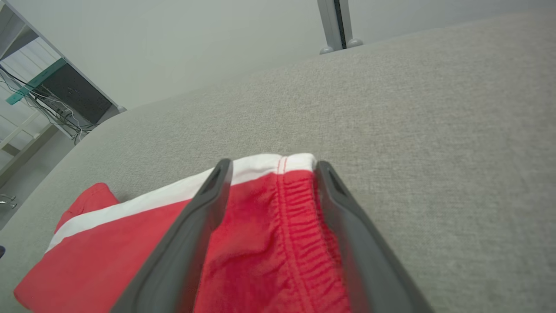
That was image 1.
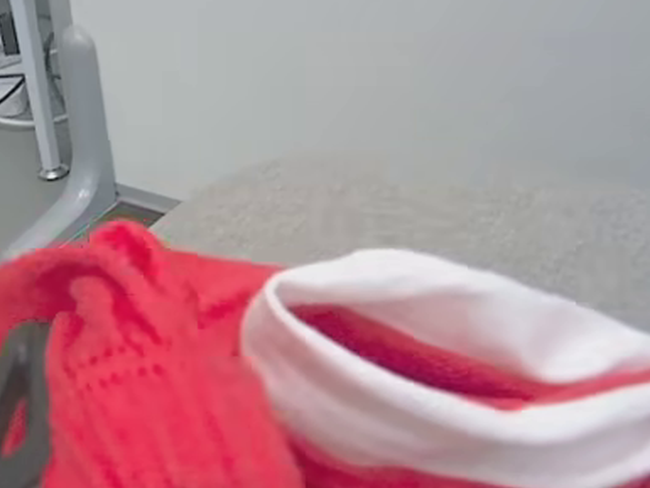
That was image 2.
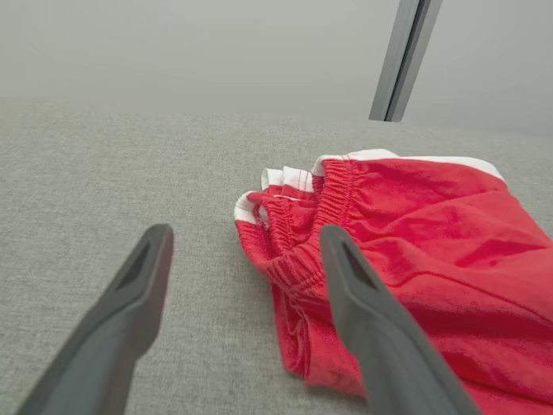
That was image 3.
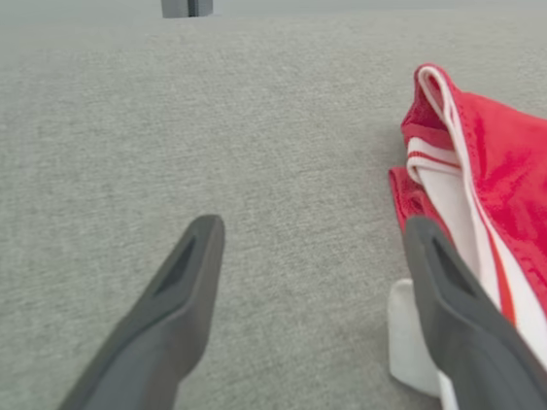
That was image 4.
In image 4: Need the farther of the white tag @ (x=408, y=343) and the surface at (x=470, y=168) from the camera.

It's the surface at (x=470, y=168).

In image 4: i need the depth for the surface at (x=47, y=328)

Looks like 5.3 inches.

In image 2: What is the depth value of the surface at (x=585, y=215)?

13.2 inches, roughly.

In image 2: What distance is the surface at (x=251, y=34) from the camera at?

Its depth is about 27.5 inches.

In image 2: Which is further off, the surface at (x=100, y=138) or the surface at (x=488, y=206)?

The surface at (x=100, y=138), I'd say.

